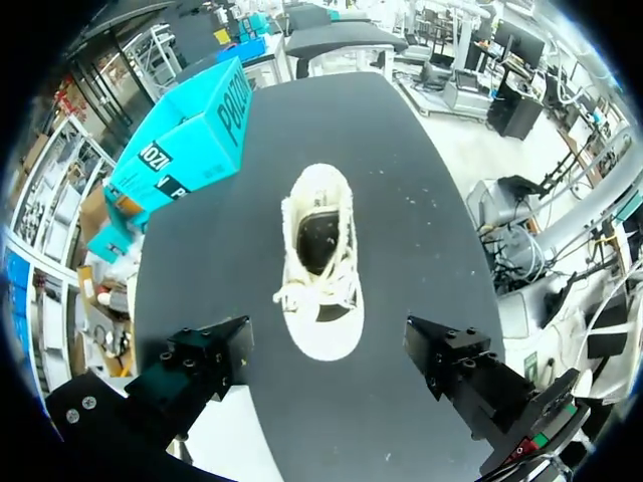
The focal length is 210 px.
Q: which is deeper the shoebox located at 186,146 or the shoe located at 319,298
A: the shoebox
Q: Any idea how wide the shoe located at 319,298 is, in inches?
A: ~3.0 in
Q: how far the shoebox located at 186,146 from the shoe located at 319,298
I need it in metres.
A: ~0.339 m
